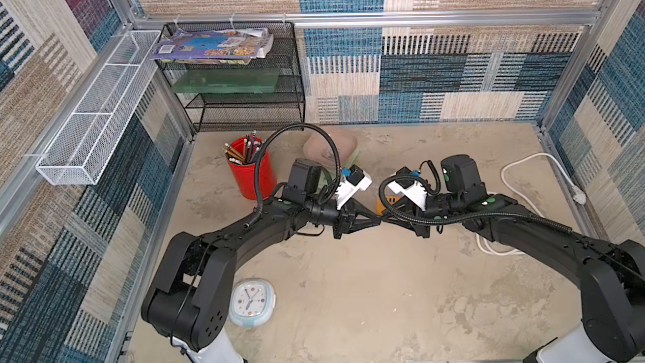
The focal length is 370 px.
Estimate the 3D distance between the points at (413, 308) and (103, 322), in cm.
70.3
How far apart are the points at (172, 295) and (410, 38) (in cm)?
84.9
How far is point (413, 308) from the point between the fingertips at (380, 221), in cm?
22.9
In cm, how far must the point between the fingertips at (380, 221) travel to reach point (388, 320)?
23.1
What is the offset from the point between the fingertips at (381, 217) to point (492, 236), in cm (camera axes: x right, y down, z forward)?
17.8, 0.8, -17.8
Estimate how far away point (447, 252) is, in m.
0.95
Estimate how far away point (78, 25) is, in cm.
78.3
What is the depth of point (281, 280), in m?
0.91
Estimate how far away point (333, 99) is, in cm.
119.2
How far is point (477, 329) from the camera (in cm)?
83.1
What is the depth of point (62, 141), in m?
0.69
